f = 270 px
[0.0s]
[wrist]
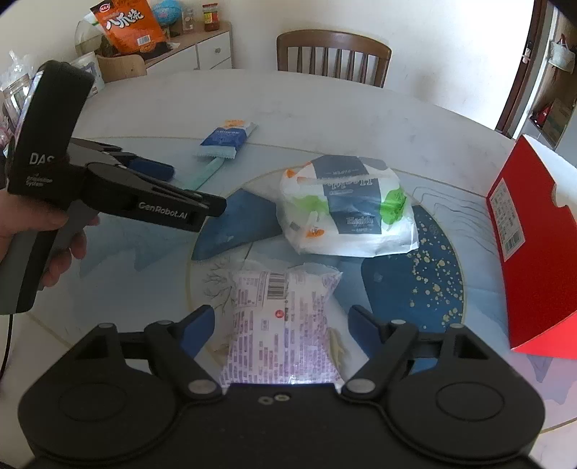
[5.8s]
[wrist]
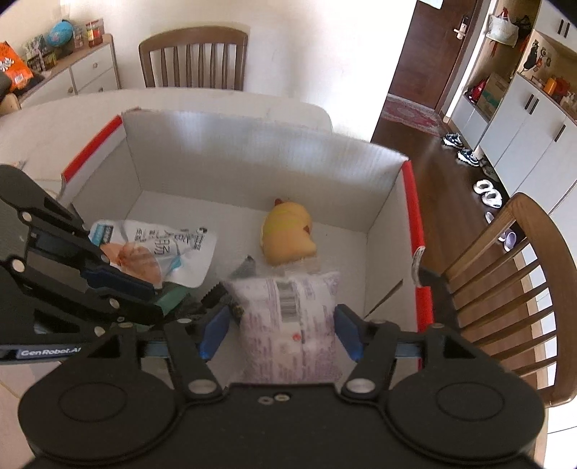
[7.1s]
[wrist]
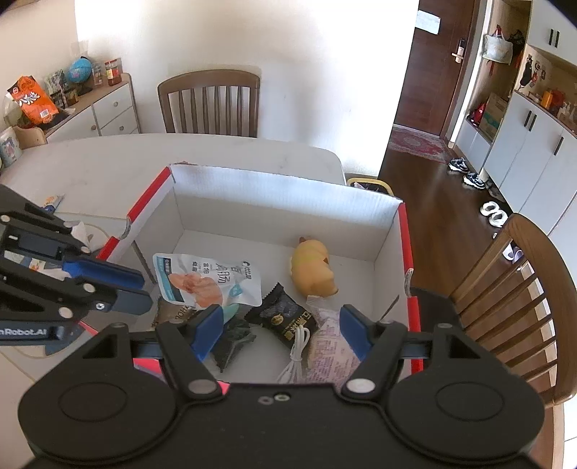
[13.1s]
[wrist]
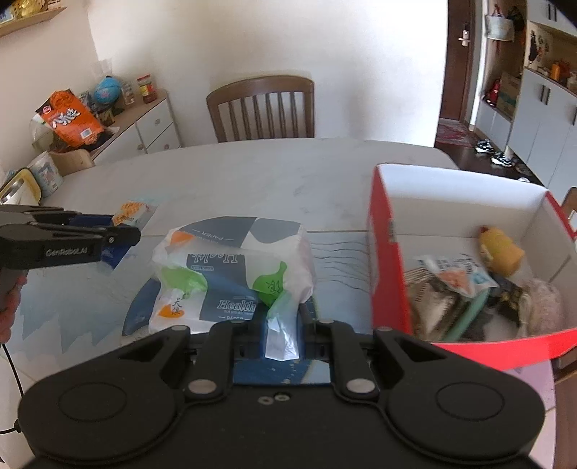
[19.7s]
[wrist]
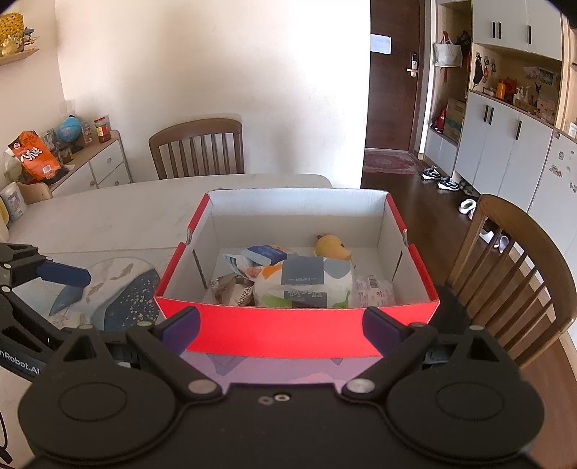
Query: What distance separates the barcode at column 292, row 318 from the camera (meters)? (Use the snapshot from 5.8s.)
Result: 0.13 m
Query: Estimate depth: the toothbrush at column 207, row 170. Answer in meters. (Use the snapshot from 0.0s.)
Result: 0.28 m
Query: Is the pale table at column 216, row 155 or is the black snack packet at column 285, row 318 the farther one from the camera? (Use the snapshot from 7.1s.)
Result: the pale table
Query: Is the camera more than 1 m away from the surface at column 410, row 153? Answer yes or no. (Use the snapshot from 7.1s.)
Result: yes
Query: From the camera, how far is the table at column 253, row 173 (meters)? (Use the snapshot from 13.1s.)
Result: 0.49 m
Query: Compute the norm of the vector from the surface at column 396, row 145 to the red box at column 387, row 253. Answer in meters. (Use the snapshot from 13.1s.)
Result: 0.41 m
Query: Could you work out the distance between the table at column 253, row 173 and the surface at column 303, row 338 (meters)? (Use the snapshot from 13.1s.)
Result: 0.43 m
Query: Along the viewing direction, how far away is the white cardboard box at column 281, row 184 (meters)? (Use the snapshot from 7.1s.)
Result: 0.29 m
